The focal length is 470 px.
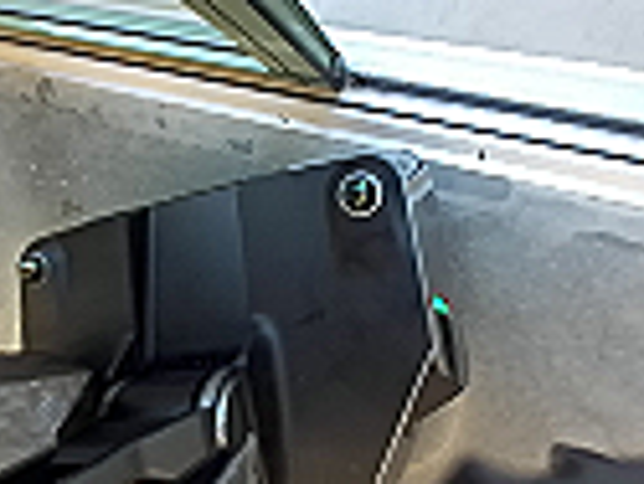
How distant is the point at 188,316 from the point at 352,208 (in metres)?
0.281

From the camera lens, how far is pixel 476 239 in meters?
0.759

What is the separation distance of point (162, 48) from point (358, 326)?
696 millimetres

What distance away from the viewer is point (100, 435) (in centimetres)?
48.0

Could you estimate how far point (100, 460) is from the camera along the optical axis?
0.410 meters

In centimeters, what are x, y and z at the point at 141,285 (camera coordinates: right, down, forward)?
(-26.3, 6.5, 68.9)

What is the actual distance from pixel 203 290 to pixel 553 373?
557 mm

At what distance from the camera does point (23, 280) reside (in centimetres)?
74.4

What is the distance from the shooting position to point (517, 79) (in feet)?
2.413

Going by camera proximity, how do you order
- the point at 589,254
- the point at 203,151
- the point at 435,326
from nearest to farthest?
the point at 435,326 → the point at 589,254 → the point at 203,151

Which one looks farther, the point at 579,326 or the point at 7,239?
the point at 7,239

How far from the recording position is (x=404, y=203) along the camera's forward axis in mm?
530

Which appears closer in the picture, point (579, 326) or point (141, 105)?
point (579, 326)

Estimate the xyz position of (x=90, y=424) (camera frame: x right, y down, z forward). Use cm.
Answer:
(-25.5, 20.2, 52.1)

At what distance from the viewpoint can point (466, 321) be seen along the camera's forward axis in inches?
30.25

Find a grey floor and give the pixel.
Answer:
(605, 337)

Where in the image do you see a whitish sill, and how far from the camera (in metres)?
[579, 162], 0.696 metres

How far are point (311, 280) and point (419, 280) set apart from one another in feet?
0.434

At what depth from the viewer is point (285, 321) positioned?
0.580 m
